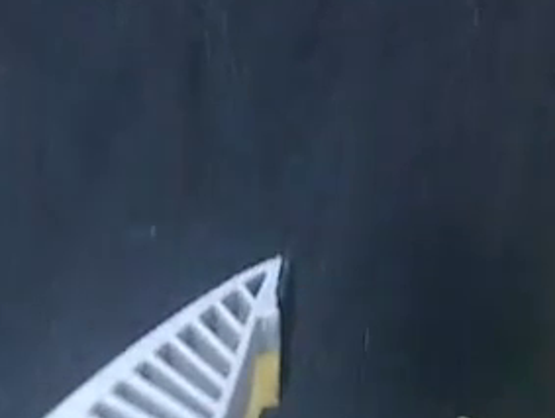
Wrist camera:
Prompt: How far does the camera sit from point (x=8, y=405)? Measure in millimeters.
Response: 181 mm

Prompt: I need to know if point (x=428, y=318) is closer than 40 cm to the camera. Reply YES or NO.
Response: YES

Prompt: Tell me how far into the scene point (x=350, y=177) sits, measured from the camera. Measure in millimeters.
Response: 183 mm

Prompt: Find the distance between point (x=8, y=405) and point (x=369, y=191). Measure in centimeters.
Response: 8.1 cm

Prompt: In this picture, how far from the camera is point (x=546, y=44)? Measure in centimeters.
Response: 18.5 cm

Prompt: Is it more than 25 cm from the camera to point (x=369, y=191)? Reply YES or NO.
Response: NO

